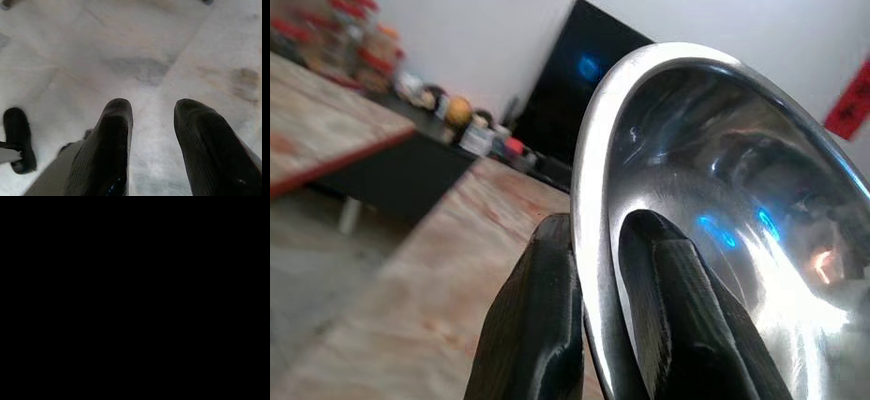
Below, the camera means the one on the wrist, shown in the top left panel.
line length the pale marble floor at column 127, row 40 to the surface at column 70, row 18: 0.188 m
line length the surface at column 171, row 188 to the surface at column 213, row 15: 0.544 m
line length the surface at column 230, row 25 to the surface at column 197, row 4: 0.120 m
